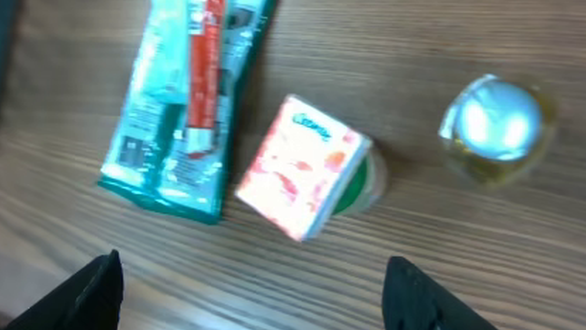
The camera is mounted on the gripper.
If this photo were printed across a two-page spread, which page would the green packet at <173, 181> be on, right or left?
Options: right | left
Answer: left
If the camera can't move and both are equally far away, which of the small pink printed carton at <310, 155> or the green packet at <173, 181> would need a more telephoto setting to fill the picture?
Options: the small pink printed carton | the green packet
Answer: the small pink printed carton
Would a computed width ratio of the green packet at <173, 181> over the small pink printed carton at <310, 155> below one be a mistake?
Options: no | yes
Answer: yes
